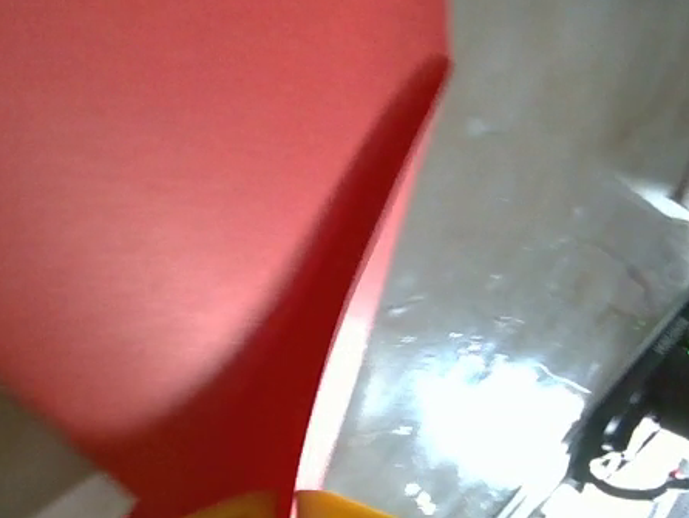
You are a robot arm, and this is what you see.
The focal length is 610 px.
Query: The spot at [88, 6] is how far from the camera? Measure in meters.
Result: about 0.067 m
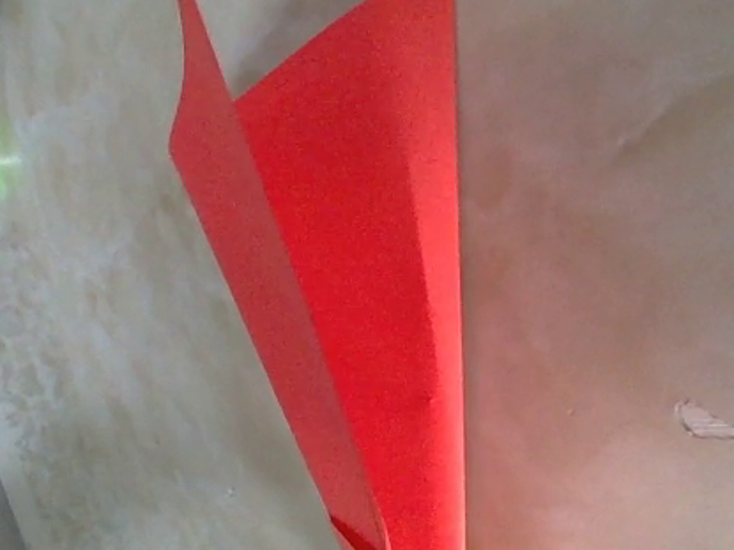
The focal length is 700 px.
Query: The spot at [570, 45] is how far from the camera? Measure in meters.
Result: about 0.112 m
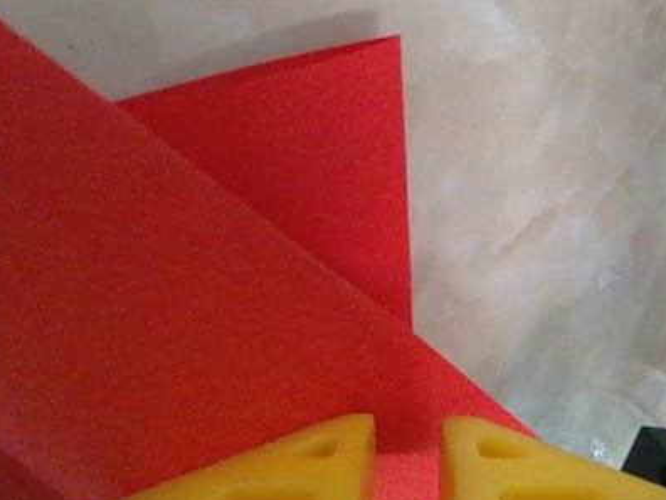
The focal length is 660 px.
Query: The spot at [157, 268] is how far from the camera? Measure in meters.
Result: about 0.070 m
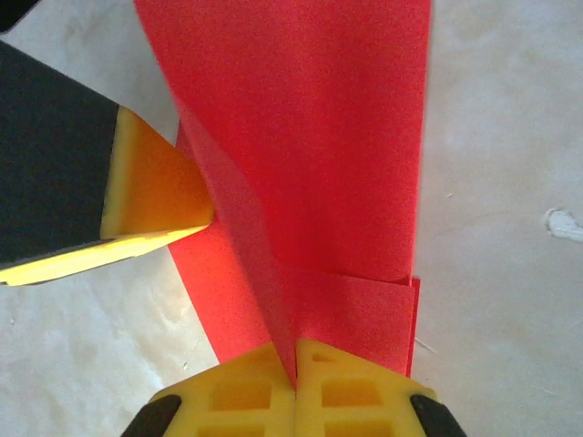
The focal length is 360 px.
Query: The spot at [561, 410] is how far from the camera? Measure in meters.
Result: about 0.074 m
